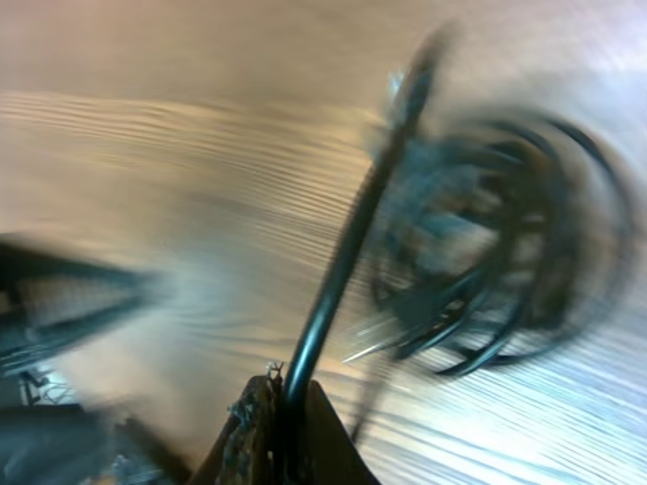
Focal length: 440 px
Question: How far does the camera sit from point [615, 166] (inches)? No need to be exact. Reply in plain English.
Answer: From where the picture was taken, point [615, 166] is about 8 in away.

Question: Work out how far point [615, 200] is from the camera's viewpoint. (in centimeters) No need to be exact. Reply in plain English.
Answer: Looking through the camera, point [615, 200] is about 20 cm away.

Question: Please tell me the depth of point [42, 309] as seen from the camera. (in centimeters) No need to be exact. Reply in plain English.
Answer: From the lens, point [42, 309] is about 20 cm away.

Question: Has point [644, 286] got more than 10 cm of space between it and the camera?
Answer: Yes

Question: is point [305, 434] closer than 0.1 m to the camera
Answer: Yes

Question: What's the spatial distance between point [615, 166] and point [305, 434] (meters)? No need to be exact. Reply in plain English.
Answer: Straight-line distance, point [615, 166] to point [305, 434]: 0.20 m.

